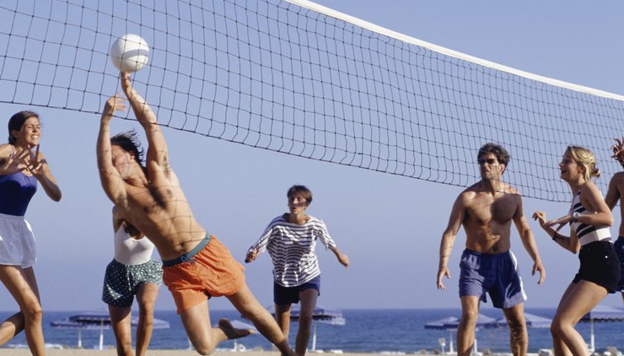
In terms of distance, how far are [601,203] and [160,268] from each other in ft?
12.2

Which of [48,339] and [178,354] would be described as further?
[48,339]

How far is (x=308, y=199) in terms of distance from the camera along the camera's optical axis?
30.6 feet

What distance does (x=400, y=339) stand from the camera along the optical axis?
221ft

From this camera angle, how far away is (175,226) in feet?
22.3

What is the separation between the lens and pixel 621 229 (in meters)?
8.24

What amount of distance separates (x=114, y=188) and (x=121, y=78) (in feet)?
3.03

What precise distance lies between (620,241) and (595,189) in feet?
3.36

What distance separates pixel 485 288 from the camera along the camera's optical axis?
8411 millimetres

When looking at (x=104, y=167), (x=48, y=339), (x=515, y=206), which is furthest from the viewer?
(x=48, y=339)

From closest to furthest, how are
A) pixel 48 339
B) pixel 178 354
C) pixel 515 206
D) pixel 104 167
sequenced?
pixel 104 167
pixel 515 206
pixel 178 354
pixel 48 339

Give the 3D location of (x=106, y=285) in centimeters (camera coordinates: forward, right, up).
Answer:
(818, -177, -93)

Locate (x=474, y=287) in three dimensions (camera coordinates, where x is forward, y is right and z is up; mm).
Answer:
(8310, 1421, -956)

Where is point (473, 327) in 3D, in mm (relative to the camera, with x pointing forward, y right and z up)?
(8099, 1377, -1277)

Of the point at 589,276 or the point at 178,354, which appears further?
the point at 178,354

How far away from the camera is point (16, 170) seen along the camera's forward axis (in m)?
7.45

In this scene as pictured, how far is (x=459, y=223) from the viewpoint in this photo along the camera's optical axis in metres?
8.54

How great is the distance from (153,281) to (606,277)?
3.74 m

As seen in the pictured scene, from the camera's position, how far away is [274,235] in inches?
367

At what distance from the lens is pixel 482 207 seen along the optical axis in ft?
28.0

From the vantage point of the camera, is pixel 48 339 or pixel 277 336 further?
pixel 48 339

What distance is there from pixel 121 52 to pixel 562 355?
418 centimetres

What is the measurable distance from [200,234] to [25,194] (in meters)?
1.66
